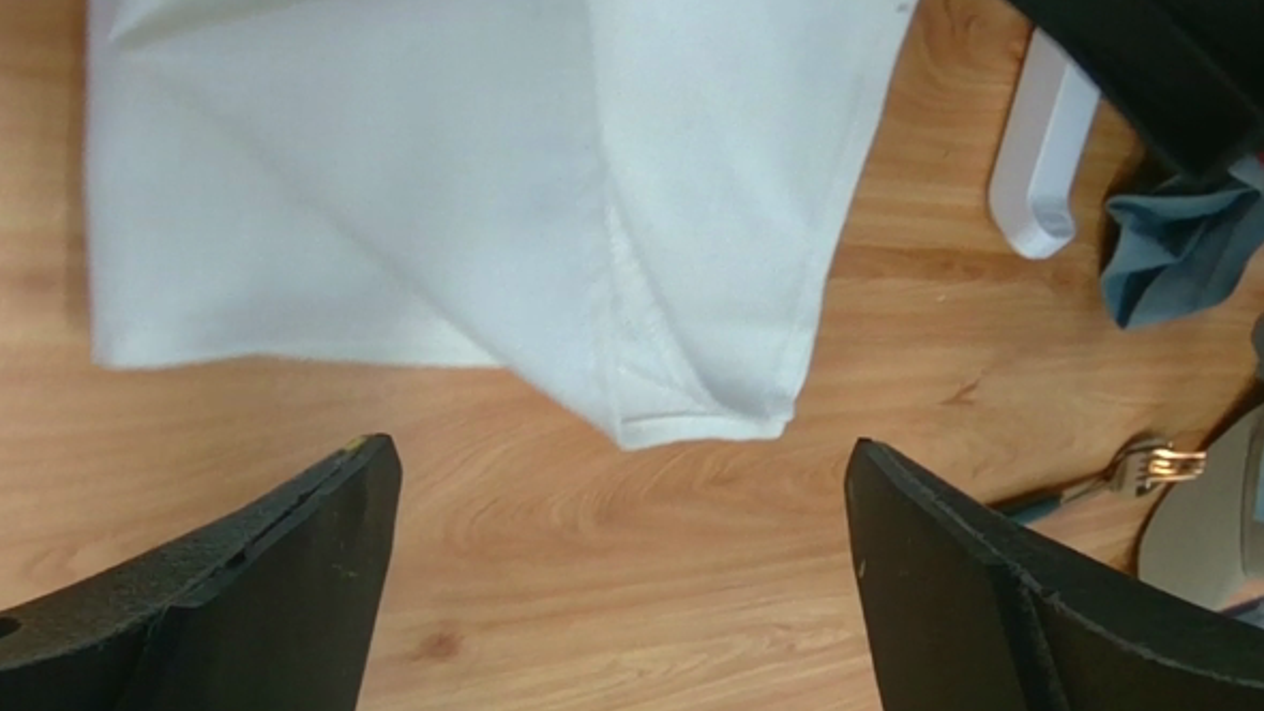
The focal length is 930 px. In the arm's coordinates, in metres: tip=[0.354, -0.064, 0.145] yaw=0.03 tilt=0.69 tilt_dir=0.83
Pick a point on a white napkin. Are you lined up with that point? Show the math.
White napkin: at (495, 43)
Where the gripper would land if lowered straight down: (378, 237)
Offset right in the image ≈ 0.036 m
Offset up in the image ≈ 0.051 m
Image right, in the arm's axes = (cos(yaw), sin(yaw)) = (cos(0.03), sin(0.03)) = (1.000, 0.030)
Image up, in the arm's axes = (-sin(yaw), cos(yaw)) = (-0.030, 1.000)
Move = offset right × image right + offset up × image up = 0.036 × (1.000, 0.030) + 0.051 × (-0.030, 1.000) = (0.034, 0.052) m
Goal = tip + move = (0.354, -0.064) + (0.034, 0.052) = (0.388, -0.012) m
Length of the move = √(0.034² + 0.052²) = 0.062 m
Lined up (within 0.02 m)? 0.062 ≥ 0.02, so no
